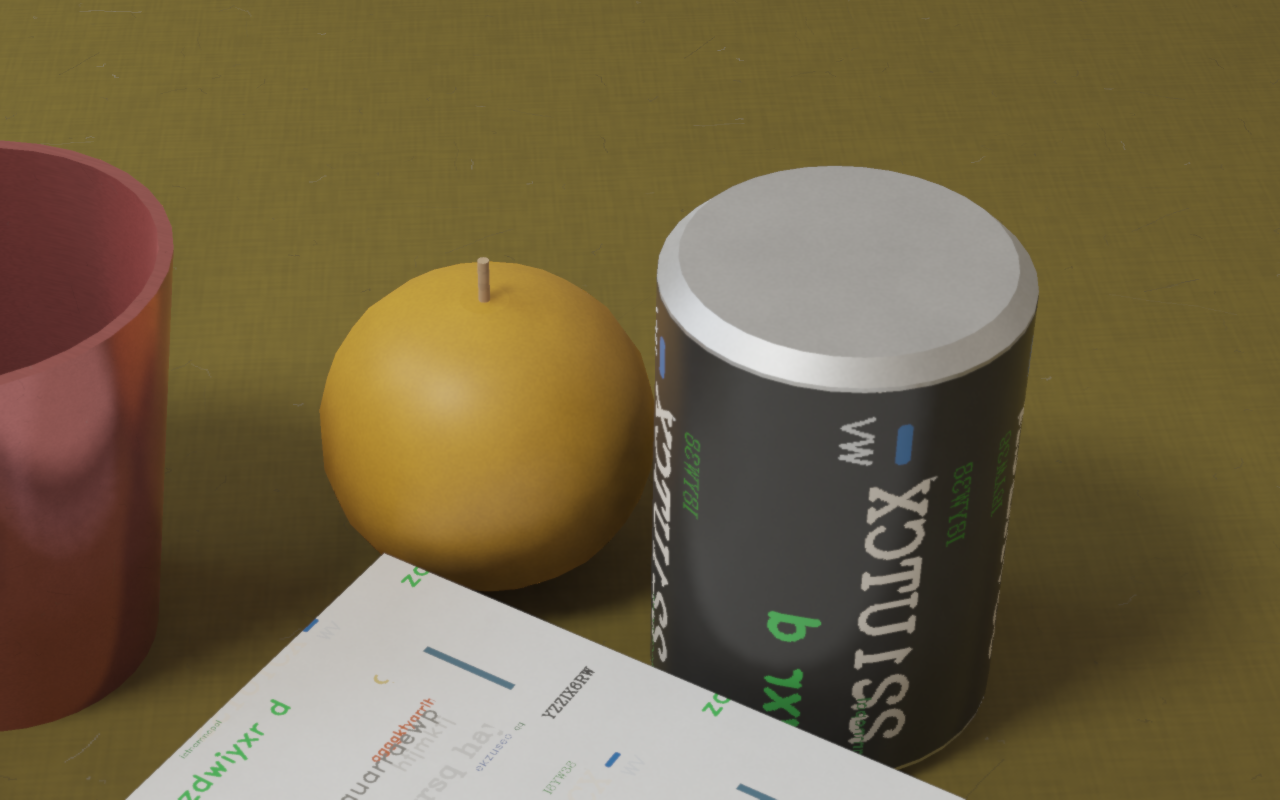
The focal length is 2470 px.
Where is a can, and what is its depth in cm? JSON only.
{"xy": [838, 452], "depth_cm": 46.0}
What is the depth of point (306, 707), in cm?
49.5
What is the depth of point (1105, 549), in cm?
57.8
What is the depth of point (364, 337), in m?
0.538
